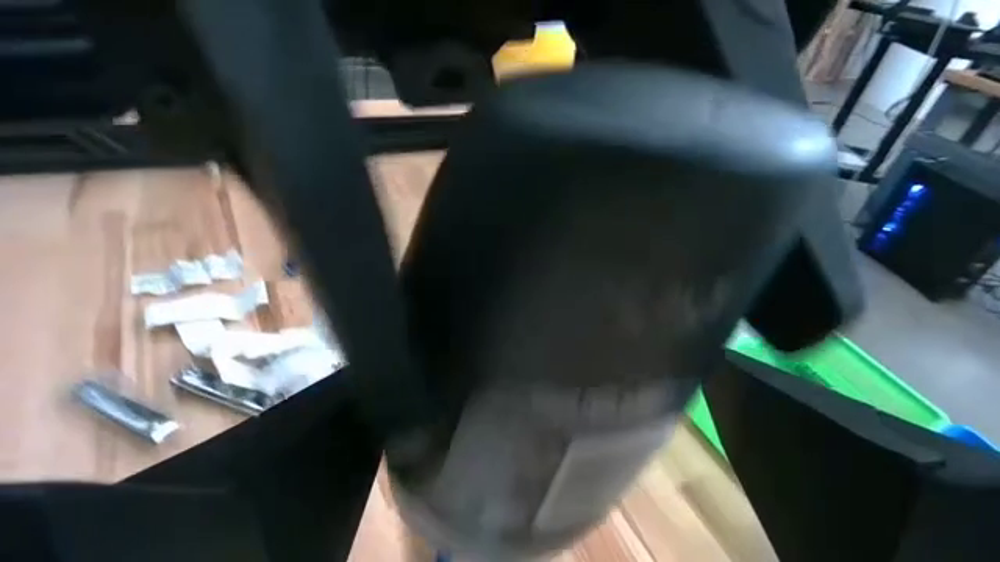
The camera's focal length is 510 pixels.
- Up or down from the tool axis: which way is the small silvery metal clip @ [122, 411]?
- Shift down.
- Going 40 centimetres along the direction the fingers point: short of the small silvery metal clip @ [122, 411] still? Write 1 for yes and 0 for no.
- 0
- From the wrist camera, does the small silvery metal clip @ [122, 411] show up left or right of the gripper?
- I'm going with left.
